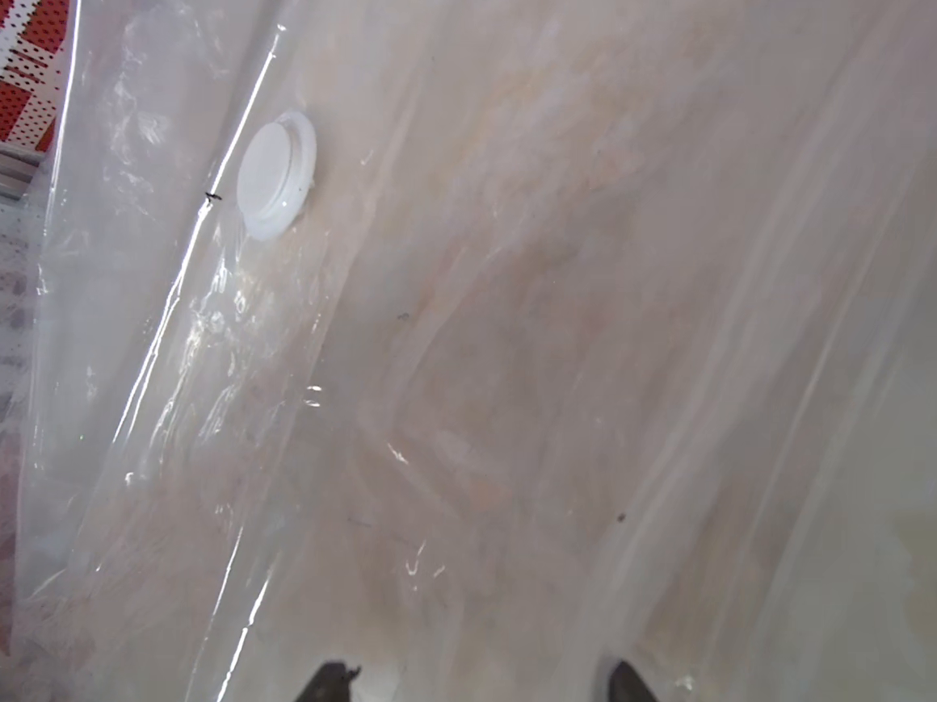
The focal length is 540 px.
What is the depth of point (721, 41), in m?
0.142
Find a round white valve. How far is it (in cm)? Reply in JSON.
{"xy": [279, 155], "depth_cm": 25.6}
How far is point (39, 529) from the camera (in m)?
0.387
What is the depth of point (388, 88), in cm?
21.7
